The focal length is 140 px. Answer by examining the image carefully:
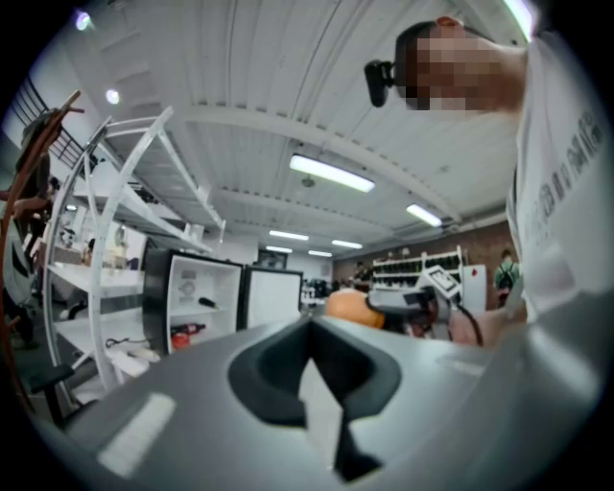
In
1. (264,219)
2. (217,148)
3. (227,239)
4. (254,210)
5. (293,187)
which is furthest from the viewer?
(227,239)

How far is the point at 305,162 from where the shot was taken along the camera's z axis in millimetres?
1586

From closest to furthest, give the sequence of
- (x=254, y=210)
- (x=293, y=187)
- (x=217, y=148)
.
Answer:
1. (x=217, y=148)
2. (x=293, y=187)
3. (x=254, y=210)

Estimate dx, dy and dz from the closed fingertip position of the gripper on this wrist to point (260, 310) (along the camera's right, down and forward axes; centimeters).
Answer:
(-28.6, 32.3, 65.1)

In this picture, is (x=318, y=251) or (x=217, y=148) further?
(x=318, y=251)

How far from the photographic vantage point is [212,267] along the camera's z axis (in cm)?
78.8

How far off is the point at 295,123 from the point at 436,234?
4.31m

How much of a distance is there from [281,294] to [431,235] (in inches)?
177.61

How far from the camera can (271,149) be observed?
70.77 inches

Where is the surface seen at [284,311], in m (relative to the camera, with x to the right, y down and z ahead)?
(-0.156, 0.423, 0.860)

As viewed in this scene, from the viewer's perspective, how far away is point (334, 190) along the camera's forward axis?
8.788 ft

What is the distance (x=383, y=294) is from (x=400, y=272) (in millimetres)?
4665

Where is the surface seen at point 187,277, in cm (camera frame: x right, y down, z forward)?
(-64.9, 17.8, 63.0)

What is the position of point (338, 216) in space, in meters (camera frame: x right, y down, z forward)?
(0.737, -0.719, 3.597)

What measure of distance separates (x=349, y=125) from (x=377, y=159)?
626 mm

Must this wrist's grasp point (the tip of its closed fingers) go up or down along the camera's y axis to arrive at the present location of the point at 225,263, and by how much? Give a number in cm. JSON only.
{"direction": "down", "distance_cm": 4.2}

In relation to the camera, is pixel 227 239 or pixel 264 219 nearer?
pixel 264 219

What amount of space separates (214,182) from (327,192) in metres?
2.25

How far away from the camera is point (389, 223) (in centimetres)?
388.4

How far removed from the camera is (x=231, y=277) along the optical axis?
0.76 m

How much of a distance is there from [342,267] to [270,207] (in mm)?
3427

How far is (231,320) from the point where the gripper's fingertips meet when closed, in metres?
0.82

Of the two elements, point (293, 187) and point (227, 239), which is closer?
point (293, 187)

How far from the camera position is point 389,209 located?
3.11 metres

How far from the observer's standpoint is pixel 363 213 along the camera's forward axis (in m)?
3.47

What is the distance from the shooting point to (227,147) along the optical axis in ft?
5.59

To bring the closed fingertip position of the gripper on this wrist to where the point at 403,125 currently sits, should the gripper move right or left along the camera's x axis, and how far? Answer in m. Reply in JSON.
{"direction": "right", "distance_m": 1.061}
